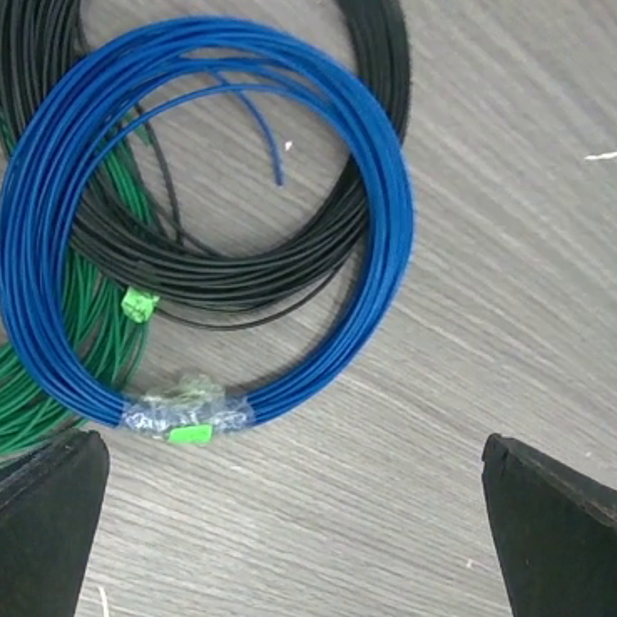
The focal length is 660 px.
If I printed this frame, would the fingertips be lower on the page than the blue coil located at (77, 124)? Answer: yes
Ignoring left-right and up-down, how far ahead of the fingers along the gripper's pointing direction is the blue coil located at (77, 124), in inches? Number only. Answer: 3.8
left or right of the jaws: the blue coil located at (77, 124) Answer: left
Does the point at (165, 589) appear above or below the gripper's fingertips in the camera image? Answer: below
